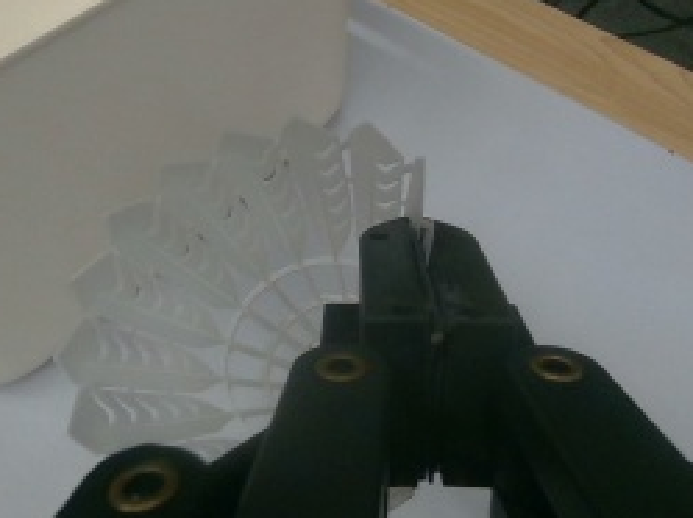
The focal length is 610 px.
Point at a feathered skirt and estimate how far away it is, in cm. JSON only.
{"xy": [224, 296], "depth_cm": 16.5}
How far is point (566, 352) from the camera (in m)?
0.075
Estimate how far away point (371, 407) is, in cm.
6.6
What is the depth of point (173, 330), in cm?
16.0
